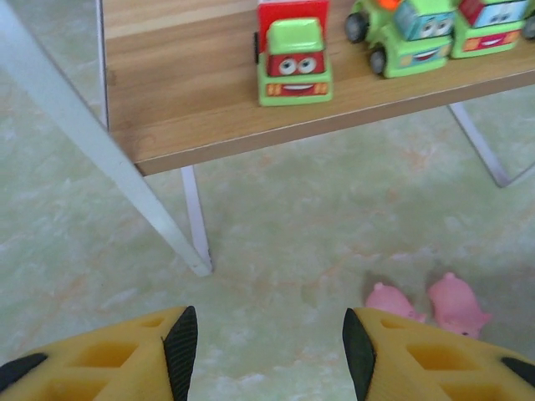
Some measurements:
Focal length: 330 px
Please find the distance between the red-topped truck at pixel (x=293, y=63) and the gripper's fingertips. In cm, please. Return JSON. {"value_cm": 8.6}
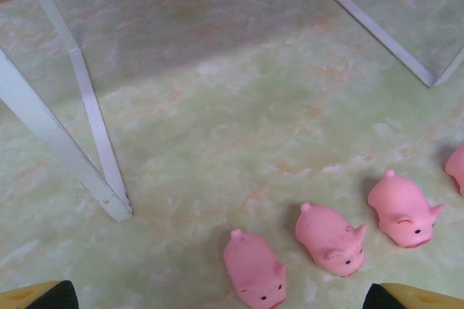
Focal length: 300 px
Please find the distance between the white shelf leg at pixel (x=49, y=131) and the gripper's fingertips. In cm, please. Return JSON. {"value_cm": 9.8}
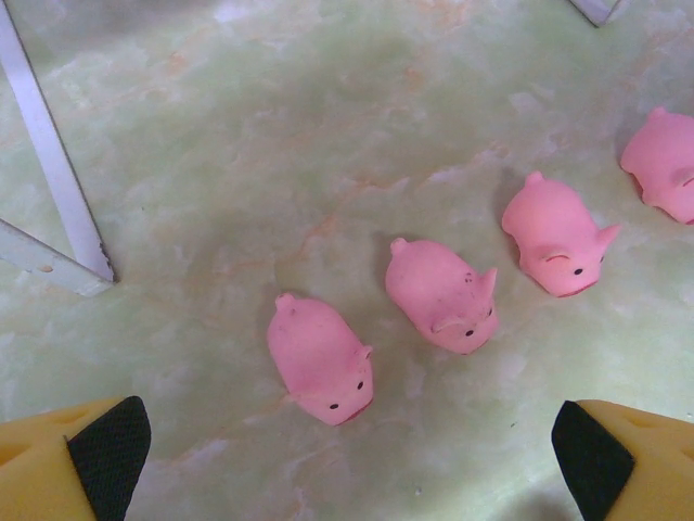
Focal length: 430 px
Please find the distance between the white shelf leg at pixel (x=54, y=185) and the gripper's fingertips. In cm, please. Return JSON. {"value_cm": 18.1}
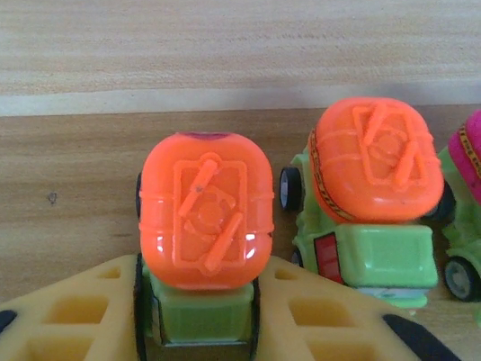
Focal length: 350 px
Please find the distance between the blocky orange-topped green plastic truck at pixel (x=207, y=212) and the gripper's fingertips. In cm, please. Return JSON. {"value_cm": 3.7}
